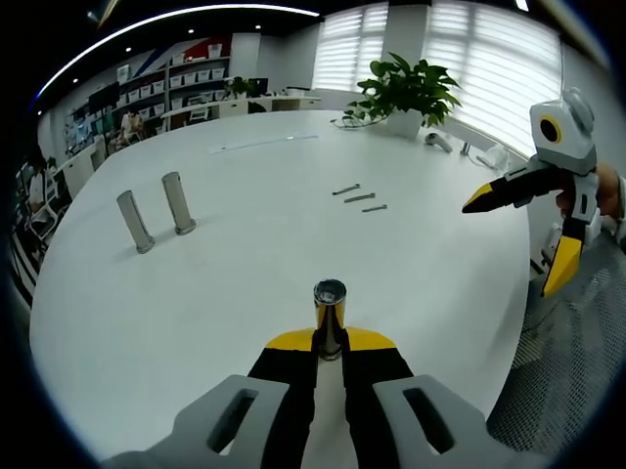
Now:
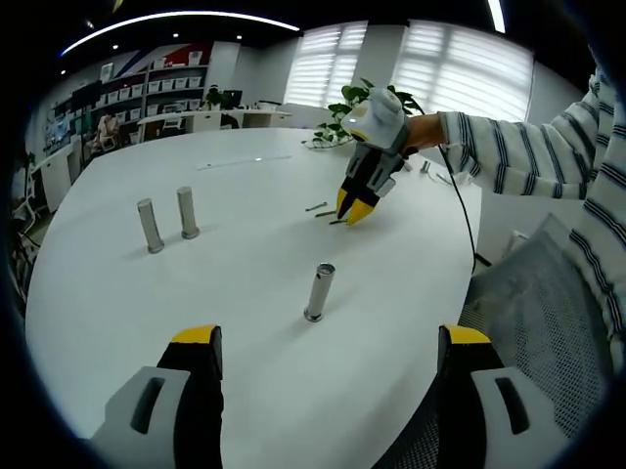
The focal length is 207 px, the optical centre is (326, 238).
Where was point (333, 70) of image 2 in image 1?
[359, 53]
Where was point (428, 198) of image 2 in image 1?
[474, 183]
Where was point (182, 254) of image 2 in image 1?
[173, 252]
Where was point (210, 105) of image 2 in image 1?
[236, 94]
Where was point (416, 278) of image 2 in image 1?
[472, 288]
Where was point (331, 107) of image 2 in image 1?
[360, 85]
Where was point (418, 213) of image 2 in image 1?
[466, 199]
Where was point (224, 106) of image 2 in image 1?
[250, 94]
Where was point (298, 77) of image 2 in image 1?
[325, 62]
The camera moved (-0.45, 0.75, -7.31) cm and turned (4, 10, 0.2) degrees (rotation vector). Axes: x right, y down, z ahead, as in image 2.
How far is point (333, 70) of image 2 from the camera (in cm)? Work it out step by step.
In image 1: (359, 53)
Lens distortion: too large to triangulate
Depth by eye ≈ 254.3 cm
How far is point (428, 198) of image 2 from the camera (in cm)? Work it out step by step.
In image 1: (474, 183)
Lens distortion: too large to triangulate
Depth by eye ≈ 58.2 cm
